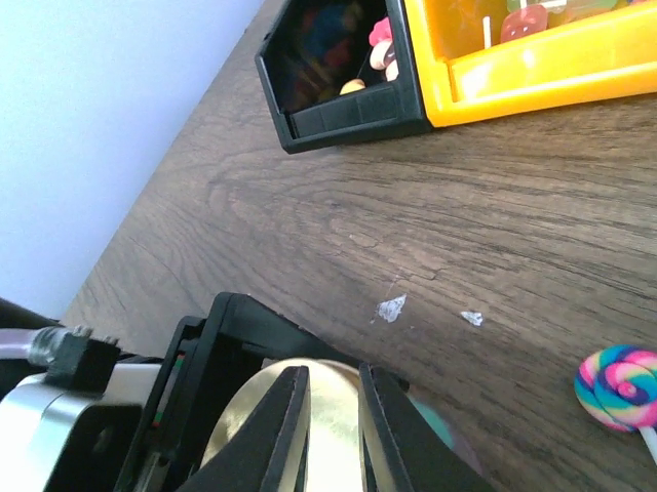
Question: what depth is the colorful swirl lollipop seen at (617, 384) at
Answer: around 12.3 cm

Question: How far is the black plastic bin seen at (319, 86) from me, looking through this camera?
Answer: around 29.4 cm

